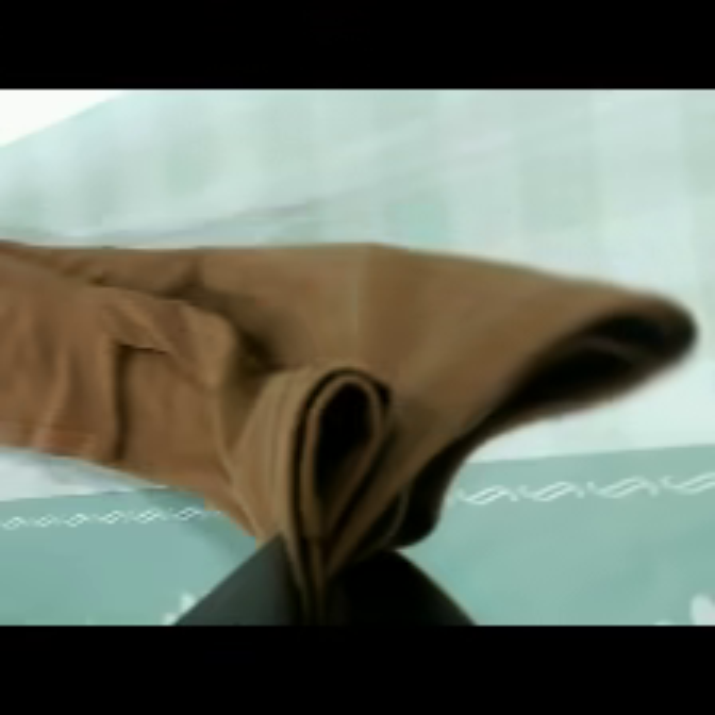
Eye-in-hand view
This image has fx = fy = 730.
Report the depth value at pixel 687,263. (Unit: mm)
Approximately 362 mm.
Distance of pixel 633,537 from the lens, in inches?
That's 14.8 in.
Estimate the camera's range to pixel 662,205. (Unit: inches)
Roughly 14.5 in from the viewpoint.
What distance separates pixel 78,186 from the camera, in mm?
Roughly 545 mm.
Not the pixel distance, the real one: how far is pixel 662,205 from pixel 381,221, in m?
roughly 0.151 m
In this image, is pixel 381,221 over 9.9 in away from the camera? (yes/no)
Yes
